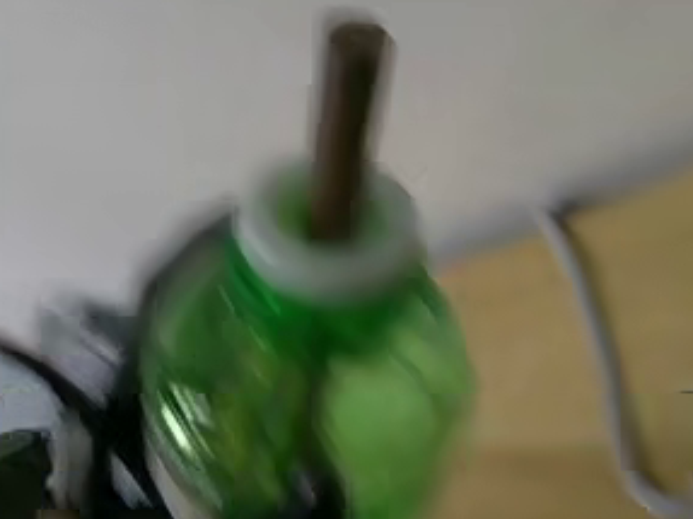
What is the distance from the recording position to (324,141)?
9.3 centimetres

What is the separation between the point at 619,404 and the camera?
1.247 ft

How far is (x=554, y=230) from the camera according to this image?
0.457 m

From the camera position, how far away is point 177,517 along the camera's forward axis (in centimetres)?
15.3

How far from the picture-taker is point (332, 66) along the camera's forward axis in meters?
0.089

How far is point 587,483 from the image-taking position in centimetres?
38.8

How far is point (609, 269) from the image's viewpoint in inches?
16.61
